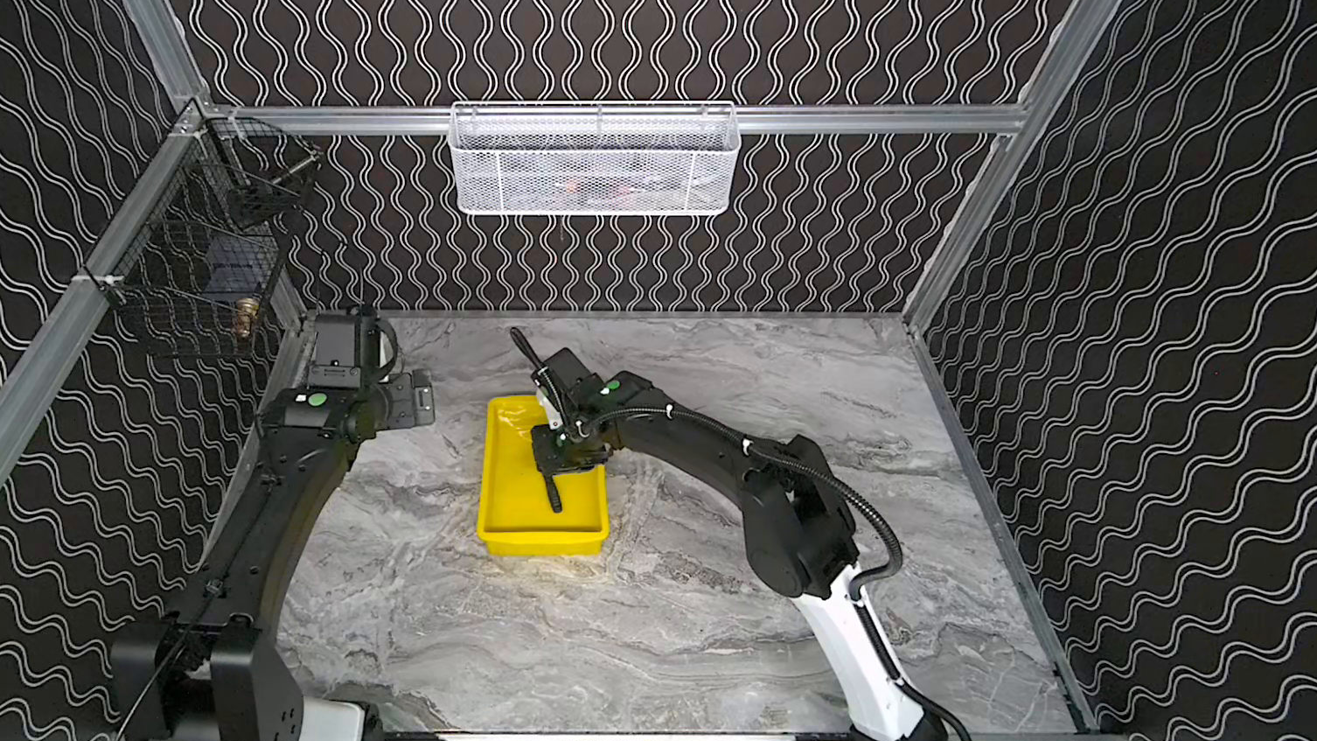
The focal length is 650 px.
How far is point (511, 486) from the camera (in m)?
0.988
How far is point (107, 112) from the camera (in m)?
0.771
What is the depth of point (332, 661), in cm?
84.5
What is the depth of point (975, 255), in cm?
109.6
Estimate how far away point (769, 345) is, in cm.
118.4
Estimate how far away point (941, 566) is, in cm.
92.2
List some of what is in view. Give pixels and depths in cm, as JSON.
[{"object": "aluminium back crossbar", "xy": [270, 120], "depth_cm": 93.8}]
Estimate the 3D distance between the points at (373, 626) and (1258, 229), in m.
1.064
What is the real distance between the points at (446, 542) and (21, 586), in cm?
47.3
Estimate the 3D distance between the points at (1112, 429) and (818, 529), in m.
0.482
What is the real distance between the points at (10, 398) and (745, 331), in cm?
104.6
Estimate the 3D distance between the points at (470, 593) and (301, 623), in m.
0.225
